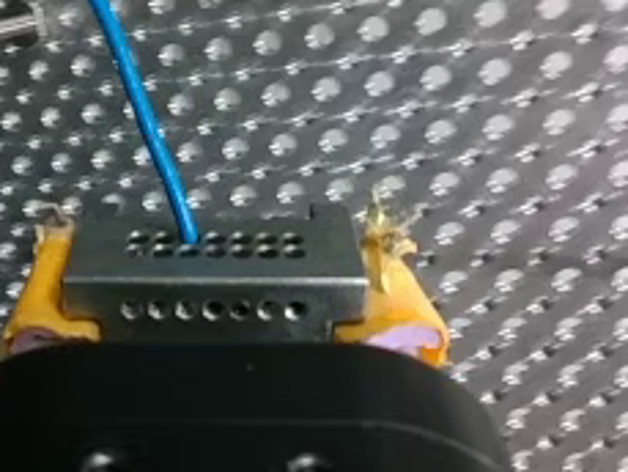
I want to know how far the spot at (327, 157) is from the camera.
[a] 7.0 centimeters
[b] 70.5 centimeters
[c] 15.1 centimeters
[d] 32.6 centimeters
[d]
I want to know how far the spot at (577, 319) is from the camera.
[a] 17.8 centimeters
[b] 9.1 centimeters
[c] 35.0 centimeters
[c]
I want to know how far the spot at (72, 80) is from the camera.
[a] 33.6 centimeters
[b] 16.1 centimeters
[a]
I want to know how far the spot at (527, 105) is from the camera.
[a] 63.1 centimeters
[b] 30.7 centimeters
[b]
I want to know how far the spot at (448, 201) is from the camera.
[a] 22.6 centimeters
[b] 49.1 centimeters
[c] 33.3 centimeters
[c]
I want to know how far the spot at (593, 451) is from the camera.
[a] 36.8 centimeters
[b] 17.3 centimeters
[a]
